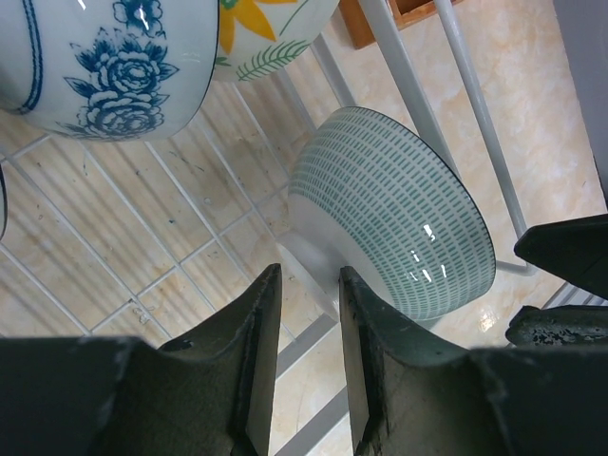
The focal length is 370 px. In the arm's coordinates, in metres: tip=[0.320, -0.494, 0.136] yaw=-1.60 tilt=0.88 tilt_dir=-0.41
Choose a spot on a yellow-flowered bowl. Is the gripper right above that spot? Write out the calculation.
Yellow-flowered bowl: pixel (264, 33)
Going straight down, the gripper lands at: (305, 273)
Offset right in the picture ≈ -0.017 m
Offset up in the picture ≈ 0.095 m
Picture right, in the arm's axes = (cos(yaw), sin(yaw)) = (cos(-1.60), sin(-1.60)) = (-0.029, -1.000)
Picture up, in the arm's axes = (-sin(yaw), cos(yaw)) = (1.000, -0.029)
Move = offset right * picture right + offset up * picture up = -0.017 * (-0.029, -1.000) + 0.095 * (1.000, -0.029) = (0.095, 0.014) m
Target = tip + move = (0.320, -0.494) + (0.095, 0.014) = (0.415, -0.480) m
Distance to move = sqrt(0.095^2 + 0.014^2) = 0.096 m
Lined up (within 0.02 m)? 0.096 >= 0.02, so no
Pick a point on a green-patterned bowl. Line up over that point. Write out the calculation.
Green-patterned bowl: pixel (378, 206)
Going straight down, the gripper lands at: (305, 273)
Offset right in the picture ≈ 0.020 m
Offset up in the picture ≈ 0.028 m
Picture right, in the arm's axes = (cos(yaw), sin(yaw)) = (cos(-1.60), sin(-1.60)) = (-0.029, -1.000)
Picture up, in the arm's axes = (-sin(yaw), cos(yaw)) = (1.000, -0.029)
Move = offset right * picture right + offset up * picture up = 0.020 * (-0.029, -1.000) + 0.028 * (1.000, -0.029) = (0.027, -0.021) m
Target = tip + move = (0.320, -0.494) + (0.027, -0.021) = (0.347, -0.515) m
Distance to move = sqrt(0.027^2 + (-0.021)^2) = 0.034 m
Lined up before moving (within 0.02 m)? 0.034 >= 0.02, so no
